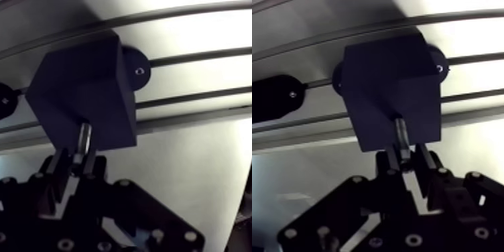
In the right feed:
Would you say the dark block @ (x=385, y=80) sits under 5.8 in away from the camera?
No
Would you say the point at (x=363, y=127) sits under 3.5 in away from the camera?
No
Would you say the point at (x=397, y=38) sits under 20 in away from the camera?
Yes
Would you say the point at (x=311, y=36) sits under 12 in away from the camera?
Yes
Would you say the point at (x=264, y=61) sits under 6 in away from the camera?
No
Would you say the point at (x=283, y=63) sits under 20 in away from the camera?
Yes
